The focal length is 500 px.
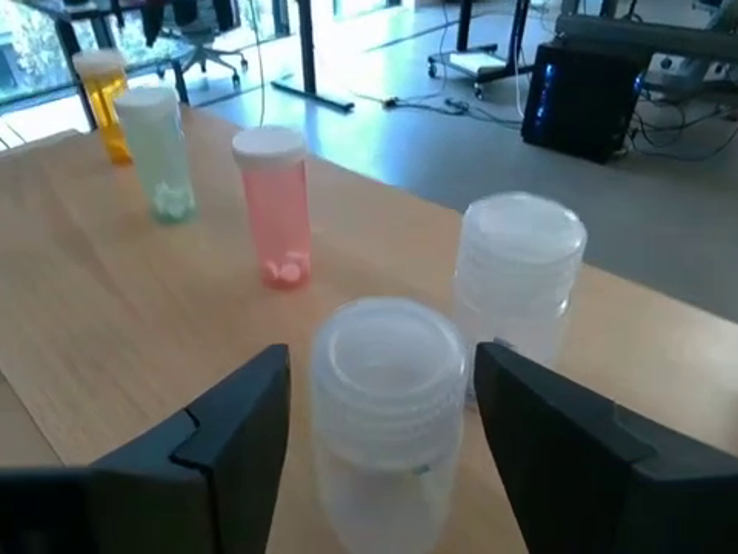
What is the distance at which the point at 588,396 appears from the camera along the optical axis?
0.267ft

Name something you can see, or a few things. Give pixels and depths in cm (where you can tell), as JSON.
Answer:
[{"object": "orange bottle", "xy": [105, 105]}, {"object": "clear bottle", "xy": [389, 402]}, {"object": "green bottle", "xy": [154, 154], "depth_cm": 22.2}, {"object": "pink bottle", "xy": [272, 208], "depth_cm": 18.4}]

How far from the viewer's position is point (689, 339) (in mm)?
185

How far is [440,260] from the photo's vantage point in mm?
223

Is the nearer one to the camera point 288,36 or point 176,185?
point 176,185

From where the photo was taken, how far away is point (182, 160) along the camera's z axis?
0.234 metres

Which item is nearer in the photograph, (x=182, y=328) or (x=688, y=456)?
(x=688, y=456)

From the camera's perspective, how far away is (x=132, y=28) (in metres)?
3.249

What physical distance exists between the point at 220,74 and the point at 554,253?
4.093m

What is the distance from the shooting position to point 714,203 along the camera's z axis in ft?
7.372

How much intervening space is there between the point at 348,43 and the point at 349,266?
13.735 ft

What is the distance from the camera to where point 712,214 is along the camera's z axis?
7.148ft

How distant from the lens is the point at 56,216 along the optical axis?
0.828 feet

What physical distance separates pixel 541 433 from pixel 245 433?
1.81 inches

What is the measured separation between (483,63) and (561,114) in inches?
38.89

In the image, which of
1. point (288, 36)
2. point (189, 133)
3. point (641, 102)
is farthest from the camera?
point (288, 36)

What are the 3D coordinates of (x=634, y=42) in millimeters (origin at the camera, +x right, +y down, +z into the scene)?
(1242, -1102, 2394)

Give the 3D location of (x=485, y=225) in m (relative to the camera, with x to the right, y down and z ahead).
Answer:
(0.031, -0.014, 0.138)
